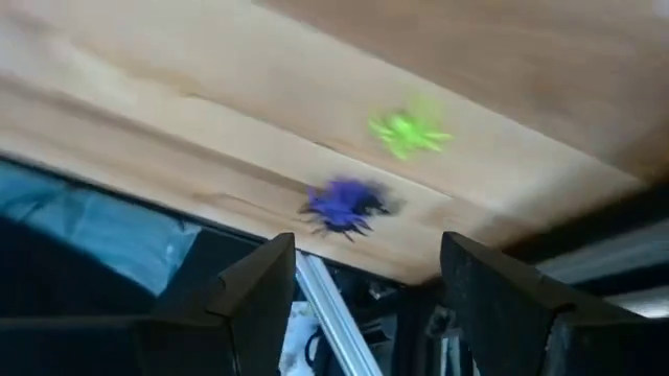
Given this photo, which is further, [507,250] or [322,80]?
[507,250]

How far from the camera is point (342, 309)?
25.6 centimetres

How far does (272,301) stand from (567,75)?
10.1 cm

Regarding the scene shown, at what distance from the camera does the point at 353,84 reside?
4.55 inches

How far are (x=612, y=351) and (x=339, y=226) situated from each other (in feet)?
0.514

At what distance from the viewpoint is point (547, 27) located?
8.6 cm

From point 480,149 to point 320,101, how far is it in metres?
0.063

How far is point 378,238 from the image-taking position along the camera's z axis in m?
0.213

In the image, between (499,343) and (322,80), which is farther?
(322,80)

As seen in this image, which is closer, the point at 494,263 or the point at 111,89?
the point at 494,263

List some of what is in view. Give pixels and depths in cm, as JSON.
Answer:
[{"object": "purple spider", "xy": [343, 204], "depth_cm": 17.8}, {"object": "green spider", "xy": [407, 133], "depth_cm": 13.0}]

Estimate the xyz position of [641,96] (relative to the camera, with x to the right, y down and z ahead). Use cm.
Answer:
(8.6, -2.6, 9.6)

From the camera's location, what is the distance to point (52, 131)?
18.8cm

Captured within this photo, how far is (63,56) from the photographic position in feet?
0.443

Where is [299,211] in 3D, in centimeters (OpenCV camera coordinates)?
(-2.5, 1.4, 20.7)

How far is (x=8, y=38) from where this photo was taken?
133 millimetres

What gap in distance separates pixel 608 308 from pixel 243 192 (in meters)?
0.178

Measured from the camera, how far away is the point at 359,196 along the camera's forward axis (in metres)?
0.174
